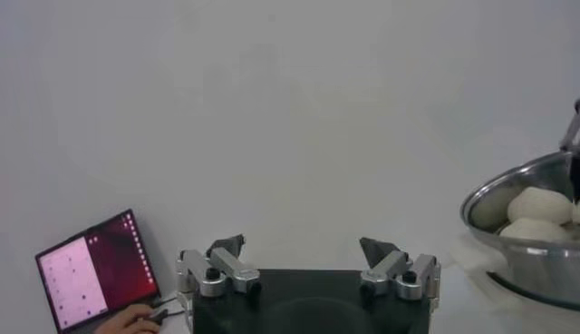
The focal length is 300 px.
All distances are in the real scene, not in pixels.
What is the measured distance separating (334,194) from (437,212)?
24.2 centimetres

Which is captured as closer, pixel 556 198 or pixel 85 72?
pixel 556 198

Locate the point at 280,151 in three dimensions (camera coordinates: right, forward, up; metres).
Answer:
(-0.028, 0.755, 0.043)

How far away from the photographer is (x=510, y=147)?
647 mm

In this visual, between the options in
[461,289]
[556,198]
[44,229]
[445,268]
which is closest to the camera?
[556,198]

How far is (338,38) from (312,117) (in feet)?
0.626

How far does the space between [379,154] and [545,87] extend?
1.189 ft

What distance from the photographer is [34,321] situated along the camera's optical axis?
0.970m

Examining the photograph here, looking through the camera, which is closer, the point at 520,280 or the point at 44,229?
the point at 520,280

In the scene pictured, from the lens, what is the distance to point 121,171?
33.78 inches

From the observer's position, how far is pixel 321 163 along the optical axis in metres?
0.738

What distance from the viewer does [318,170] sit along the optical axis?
0.741 meters

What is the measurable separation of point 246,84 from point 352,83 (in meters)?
0.263

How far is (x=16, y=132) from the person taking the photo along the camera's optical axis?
3.001 feet

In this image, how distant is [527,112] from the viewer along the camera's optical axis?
631 mm

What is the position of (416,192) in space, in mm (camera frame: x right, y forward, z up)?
(295, 701, -58)

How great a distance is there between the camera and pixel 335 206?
744 mm

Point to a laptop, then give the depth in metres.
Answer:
(91, 267), 0.848 metres
